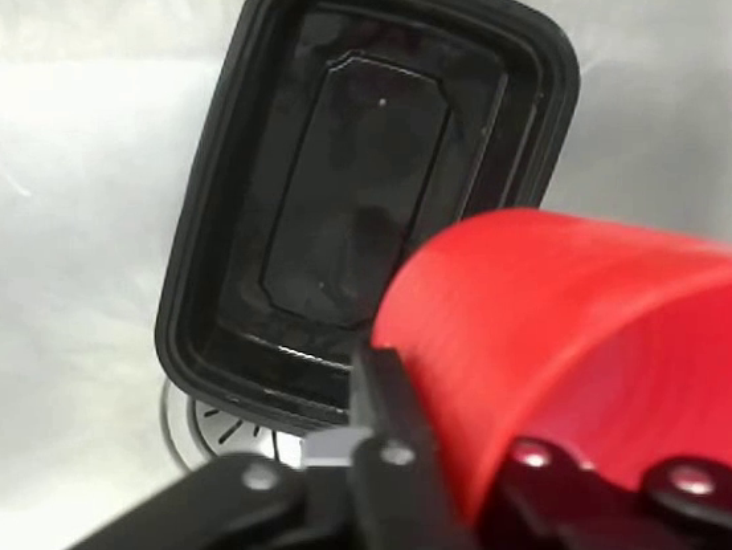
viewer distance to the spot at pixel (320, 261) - 51.0 centimetres
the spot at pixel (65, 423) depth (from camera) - 53.7 centimetres
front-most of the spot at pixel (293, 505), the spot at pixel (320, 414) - The spot at pixel (293, 505)
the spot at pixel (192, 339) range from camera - 49.3 centimetres
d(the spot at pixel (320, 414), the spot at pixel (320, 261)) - 7.9 centimetres
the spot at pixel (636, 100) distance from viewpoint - 48.9 centimetres
